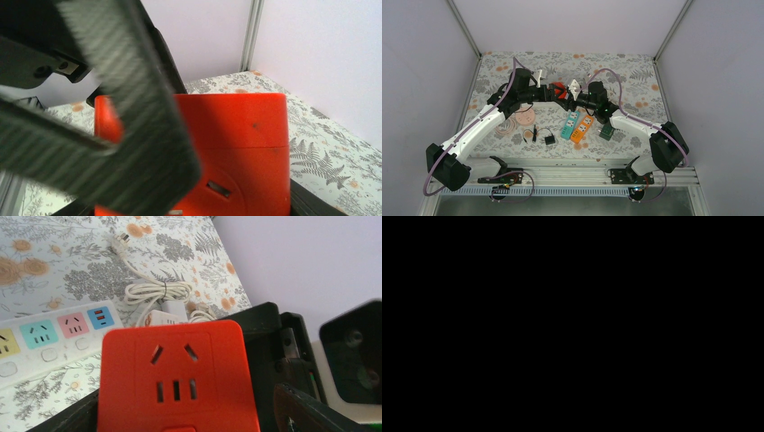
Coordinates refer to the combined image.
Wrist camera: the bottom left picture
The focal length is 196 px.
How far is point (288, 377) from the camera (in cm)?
12.2
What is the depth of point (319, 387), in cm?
12.6
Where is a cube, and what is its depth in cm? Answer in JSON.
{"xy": [177, 382], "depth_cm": 7.6}
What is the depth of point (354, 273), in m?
0.537
